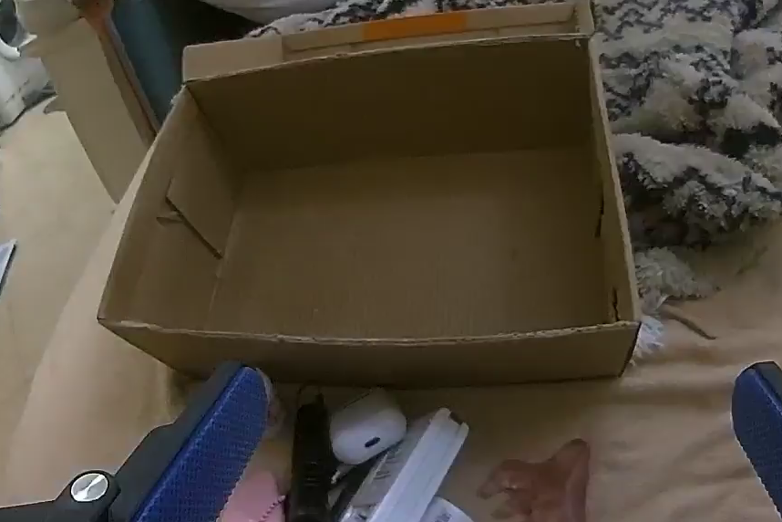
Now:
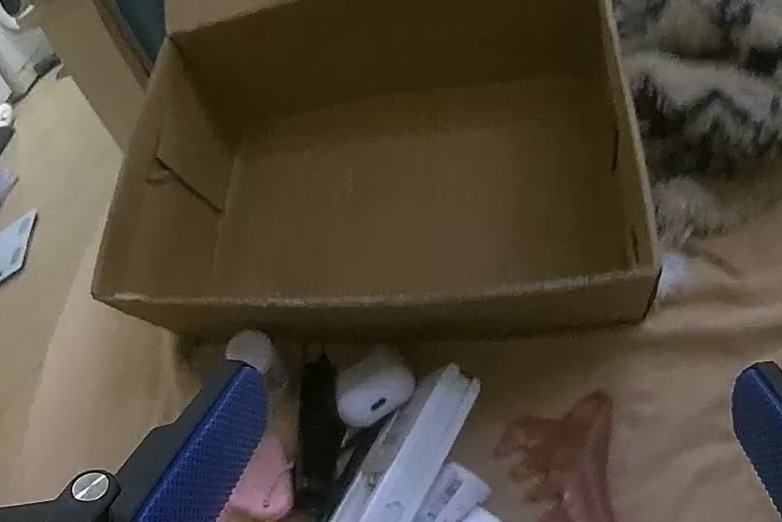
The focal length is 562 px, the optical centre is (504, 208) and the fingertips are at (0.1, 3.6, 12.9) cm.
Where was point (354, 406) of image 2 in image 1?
[347, 444]
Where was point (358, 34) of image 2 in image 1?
[366, 100]
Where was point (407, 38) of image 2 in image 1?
[411, 108]
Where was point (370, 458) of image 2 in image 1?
[360, 493]
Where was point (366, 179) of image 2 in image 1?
[364, 235]
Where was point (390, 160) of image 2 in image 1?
[387, 218]
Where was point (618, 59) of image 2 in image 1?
[606, 135]
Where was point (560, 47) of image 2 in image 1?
[551, 124]
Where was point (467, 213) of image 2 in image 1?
[458, 271]
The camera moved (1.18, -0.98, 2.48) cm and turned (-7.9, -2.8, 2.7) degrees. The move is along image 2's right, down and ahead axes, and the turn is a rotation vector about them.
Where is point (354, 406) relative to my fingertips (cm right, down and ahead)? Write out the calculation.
In image 1: (347, 444)
Lens distortion: too large to triangulate
Estimated depth: about 25.4 cm
Right of the camera: about -7.3 cm
Down from the camera: about 9.6 cm
From the fingertips = (right, down, depth) - fingertips = (-7.3, 9.6, 25.4) - (0.1, 3.6, 12.9) = (-7.4, 6.0, 12.5) cm
Between the fingers? no
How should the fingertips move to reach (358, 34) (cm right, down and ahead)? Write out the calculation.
In image 1: (366, 100)
Lens distortion: too large to triangulate
Estimated depth: about 33.0 cm
Right of the camera: about -9.1 cm
Down from the camera: about -10.8 cm
From the fingertips = (right, down, depth) - fingertips = (-9.1, -10.8, 33.0) - (0.1, 3.6, 12.9) = (-9.2, -14.4, 20.1) cm
Between the fingers? no
